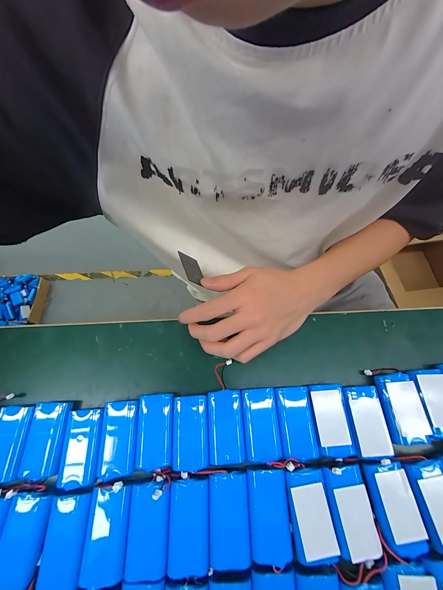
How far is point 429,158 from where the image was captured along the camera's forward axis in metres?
0.222

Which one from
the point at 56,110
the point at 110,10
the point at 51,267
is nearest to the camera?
the point at 110,10

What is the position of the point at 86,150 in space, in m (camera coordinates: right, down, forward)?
(-0.125, -0.135, 0.219)

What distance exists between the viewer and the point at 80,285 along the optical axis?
3.537 ft

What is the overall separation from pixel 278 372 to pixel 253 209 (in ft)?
0.627

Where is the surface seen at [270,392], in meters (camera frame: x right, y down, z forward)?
(0.055, 0.107, 0.258)

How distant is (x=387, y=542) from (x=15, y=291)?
4.210 ft

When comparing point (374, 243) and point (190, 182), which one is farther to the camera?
point (374, 243)

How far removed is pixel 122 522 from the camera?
0.704 feet

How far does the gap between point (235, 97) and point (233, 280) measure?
0.517ft

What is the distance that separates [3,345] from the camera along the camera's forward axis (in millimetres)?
296

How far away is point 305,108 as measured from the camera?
0.541 feet

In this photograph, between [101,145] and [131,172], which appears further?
[131,172]

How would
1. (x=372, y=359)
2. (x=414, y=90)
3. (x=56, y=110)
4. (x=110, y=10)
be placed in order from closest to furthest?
1. (x=110, y=10)
2. (x=414, y=90)
3. (x=56, y=110)
4. (x=372, y=359)

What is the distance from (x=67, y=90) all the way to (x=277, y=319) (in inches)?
10.62

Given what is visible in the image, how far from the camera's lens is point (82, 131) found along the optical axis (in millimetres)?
203

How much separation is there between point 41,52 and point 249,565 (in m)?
0.426

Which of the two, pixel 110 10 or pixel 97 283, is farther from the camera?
pixel 97 283

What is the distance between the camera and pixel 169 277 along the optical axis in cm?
109.9

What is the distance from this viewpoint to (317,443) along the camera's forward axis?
0.770ft

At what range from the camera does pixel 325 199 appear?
253 millimetres

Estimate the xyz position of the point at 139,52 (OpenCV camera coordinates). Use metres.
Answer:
(-0.056, -0.165, 0.160)

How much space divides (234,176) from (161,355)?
21.4cm
